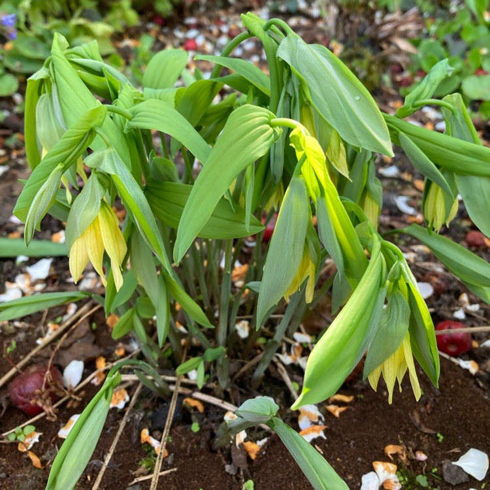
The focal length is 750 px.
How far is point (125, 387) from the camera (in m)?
0.53
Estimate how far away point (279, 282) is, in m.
0.34
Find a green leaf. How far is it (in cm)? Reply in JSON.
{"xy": [345, 337], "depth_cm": 31.6}
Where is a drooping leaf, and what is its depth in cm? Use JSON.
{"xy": [337, 95], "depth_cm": 35.3}
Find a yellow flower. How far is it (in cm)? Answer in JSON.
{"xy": [97, 245], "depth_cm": 35.7}
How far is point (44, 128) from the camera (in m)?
0.39
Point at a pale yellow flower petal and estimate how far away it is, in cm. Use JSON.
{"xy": [112, 242], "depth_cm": 35.6}
